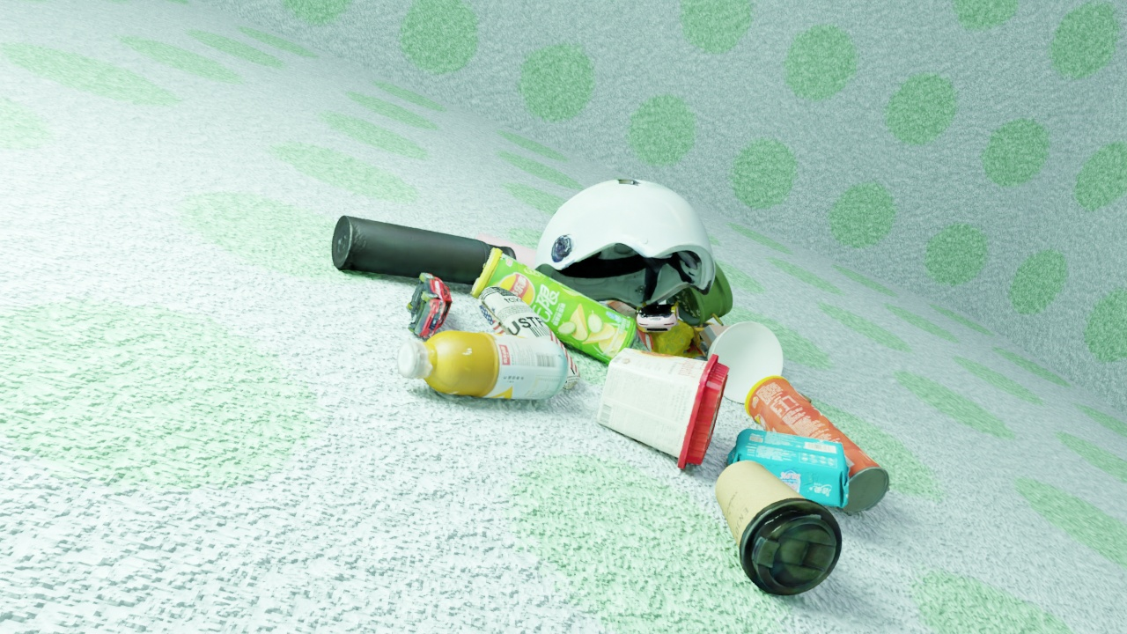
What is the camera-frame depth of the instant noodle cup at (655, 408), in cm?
90.5
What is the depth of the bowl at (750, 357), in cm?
118.7
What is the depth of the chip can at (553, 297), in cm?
106.3
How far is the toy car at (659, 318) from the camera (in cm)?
110.7
